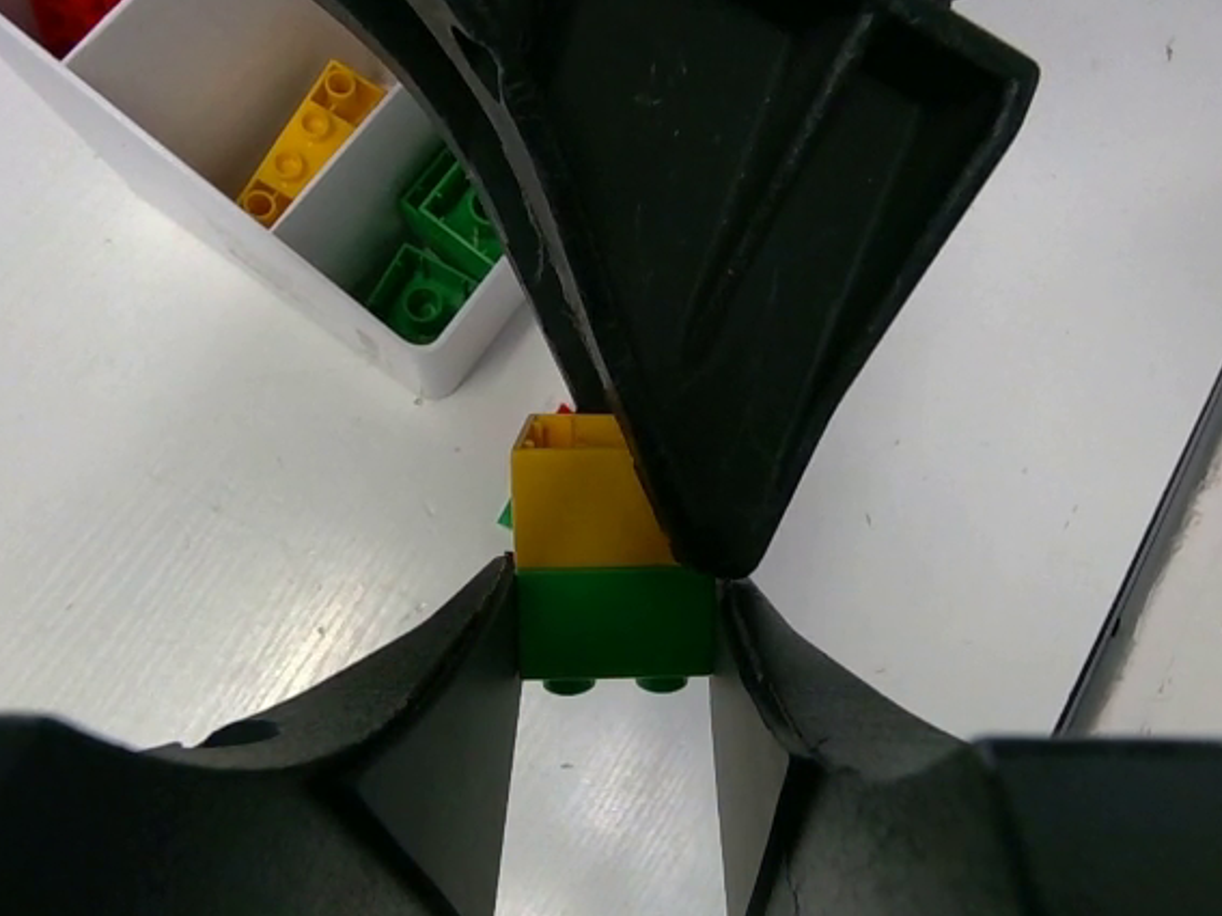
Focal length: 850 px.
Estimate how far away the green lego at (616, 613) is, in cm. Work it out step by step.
Real size ~ 1.9 cm
Edge pixels: (615, 567), (618, 677)
Apparent size = sqrt((618 - 615)**2 + (677 - 567)**2) = 110 px
Distance from the camera = focal length * real size / apparent size = 850 * 1.9 / 110 = 14.7 cm
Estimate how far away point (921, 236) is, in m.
0.110
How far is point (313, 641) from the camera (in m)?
0.293
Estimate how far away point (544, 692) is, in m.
0.305
